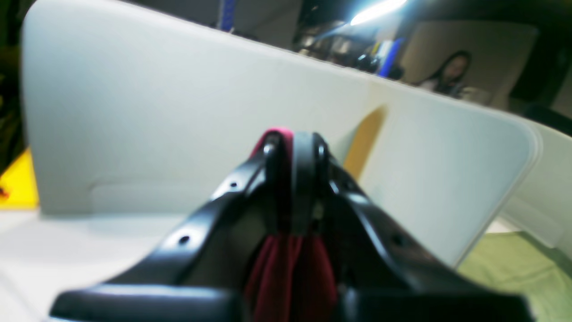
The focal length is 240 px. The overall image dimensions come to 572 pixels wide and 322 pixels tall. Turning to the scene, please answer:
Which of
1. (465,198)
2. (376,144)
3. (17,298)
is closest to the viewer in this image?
(17,298)

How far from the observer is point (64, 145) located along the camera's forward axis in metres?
0.486

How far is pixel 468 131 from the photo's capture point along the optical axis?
0.540m

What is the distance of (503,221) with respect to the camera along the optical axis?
111.5 cm

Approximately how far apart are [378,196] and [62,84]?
31.40 inches

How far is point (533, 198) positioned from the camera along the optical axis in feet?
3.675

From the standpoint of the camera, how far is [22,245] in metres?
0.473

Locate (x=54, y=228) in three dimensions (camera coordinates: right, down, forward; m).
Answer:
(-0.521, 0.143, 0.527)

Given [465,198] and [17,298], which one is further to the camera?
[465,198]

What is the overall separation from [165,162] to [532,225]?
153.1 cm

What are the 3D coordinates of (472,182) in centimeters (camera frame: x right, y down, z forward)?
(39.8, 4.2, 53.0)

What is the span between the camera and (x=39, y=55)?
0.412 metres

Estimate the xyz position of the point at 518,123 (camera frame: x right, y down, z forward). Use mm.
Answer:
(443, -79, 466)

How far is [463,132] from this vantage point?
54.9 cm

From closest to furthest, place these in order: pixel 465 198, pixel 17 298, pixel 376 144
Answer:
1. pixel 17 298
2. pixel 465 198
3. pixel 376 144

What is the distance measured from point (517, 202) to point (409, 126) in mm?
973

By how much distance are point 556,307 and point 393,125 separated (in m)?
0.700

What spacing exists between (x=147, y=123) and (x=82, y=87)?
0.121 metres

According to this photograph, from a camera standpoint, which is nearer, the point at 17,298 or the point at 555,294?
the point at 17,298

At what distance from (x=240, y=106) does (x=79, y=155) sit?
349 millimetres

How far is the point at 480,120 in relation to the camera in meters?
0.520

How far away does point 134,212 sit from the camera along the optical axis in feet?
1.948

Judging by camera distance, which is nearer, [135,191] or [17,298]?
[17,298]
